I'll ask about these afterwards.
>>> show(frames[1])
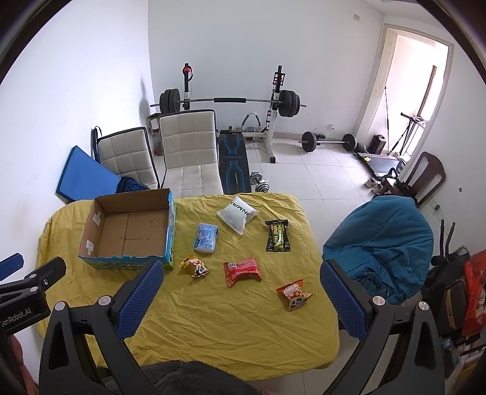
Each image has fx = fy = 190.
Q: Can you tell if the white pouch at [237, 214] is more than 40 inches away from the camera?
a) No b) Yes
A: a)
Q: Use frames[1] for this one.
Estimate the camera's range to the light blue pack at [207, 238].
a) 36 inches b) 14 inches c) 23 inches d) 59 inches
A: c)
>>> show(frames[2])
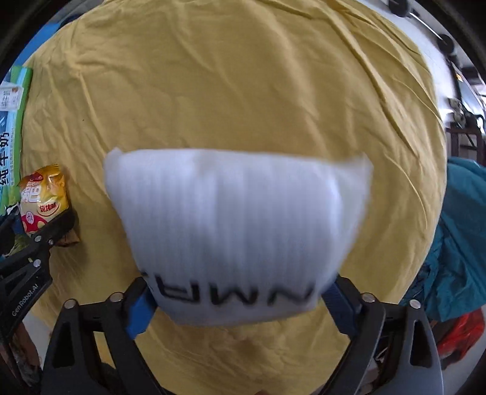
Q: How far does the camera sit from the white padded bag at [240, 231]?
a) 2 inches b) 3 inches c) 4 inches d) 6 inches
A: b)
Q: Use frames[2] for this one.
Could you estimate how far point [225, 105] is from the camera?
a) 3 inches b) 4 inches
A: b)
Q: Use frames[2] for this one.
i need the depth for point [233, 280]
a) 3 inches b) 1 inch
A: a)
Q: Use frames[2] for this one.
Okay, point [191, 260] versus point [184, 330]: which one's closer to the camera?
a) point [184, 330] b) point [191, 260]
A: b)
